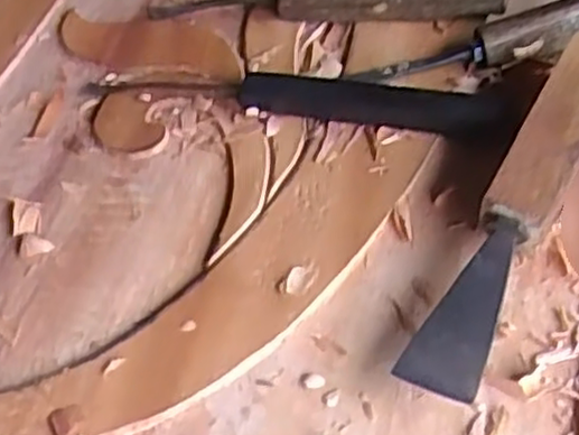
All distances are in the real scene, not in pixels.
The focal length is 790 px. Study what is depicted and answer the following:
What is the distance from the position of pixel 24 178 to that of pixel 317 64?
0.598ft

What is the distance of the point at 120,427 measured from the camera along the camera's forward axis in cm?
35.3

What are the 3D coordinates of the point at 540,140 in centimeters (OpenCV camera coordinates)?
(12.4, -3.8, 38.8)

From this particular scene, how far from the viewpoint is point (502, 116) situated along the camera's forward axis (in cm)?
42.4

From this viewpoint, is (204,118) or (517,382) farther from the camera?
(204,118)

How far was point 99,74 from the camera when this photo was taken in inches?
19.03

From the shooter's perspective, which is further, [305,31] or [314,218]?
[305,31]

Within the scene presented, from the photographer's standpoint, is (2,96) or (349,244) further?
(2,96)

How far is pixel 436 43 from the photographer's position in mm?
485

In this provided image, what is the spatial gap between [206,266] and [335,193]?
0.078 m

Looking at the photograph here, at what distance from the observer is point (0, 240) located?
0.422m

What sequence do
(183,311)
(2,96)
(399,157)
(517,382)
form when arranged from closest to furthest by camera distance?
(517,382) → (183,311) → (399,157) → (2,96)

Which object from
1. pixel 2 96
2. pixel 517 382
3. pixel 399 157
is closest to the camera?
pixel 517 382

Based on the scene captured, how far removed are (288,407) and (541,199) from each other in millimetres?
152

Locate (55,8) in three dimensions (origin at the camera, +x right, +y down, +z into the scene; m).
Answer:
(-0.153, -0.137, 0.523)

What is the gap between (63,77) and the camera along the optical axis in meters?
0.487

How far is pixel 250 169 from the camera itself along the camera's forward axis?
43.0 centimetres

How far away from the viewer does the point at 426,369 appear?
340 millimetres

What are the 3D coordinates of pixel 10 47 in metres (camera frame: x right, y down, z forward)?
(-0.174, -0.106, 0.499)

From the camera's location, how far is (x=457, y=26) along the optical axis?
0.484m

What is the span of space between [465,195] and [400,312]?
7.5cm

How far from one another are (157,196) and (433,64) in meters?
0.176

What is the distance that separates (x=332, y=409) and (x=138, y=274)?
118mm
